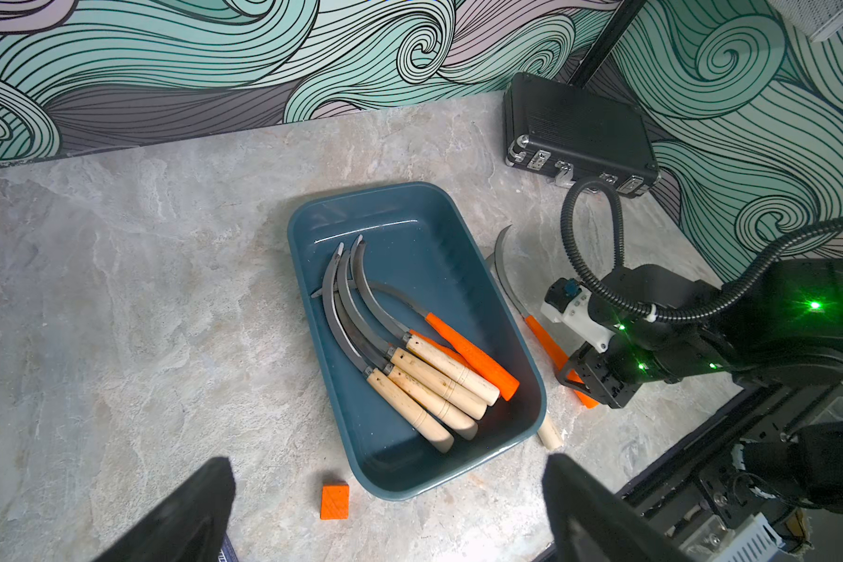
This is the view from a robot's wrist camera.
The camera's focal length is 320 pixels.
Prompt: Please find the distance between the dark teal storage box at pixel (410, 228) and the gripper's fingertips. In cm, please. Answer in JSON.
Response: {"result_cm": 44.3}

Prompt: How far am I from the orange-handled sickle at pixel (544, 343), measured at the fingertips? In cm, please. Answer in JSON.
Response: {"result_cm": 44.7}

